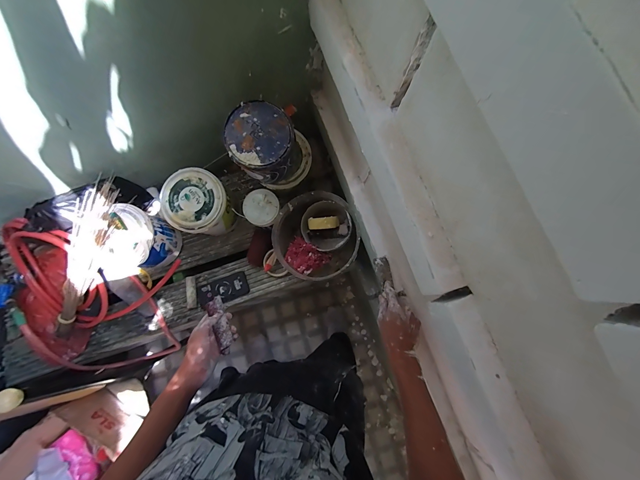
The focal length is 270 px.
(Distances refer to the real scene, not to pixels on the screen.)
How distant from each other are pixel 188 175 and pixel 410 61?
64.8 centimetres

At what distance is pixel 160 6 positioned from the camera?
45.2cm

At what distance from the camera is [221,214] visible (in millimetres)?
785

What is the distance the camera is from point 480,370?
1.204 ft

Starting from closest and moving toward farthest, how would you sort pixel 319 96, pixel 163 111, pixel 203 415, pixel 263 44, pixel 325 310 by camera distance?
pixel 203 415
pixel 263 44
pixel 163 111
pixel 319 96
pixel 325 310

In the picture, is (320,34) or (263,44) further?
(263,44)

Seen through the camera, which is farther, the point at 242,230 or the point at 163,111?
the point at 242,230

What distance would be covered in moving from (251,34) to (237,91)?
14.9 cm

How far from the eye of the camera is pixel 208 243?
96.4 cm

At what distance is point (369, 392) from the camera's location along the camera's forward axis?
1363mm

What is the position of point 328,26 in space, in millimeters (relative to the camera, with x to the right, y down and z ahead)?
(15, -369, 474)

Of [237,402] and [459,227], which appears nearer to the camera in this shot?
[459,227]

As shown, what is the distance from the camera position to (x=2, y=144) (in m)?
0.635

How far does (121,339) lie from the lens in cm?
88.5

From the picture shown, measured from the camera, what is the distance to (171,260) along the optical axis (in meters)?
0.924

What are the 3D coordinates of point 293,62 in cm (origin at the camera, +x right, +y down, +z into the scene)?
(-6.2, -41.4, 63.9)

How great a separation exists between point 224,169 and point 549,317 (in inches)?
36.62

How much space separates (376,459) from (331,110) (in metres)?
1.486

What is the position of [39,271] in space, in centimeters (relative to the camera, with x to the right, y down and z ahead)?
(-93.7, 10.5, 91.8)

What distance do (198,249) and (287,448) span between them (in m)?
0.761

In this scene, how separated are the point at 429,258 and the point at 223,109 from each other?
618mm

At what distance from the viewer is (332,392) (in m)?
0.468

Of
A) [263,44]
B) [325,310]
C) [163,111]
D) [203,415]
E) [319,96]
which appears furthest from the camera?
[325,310]
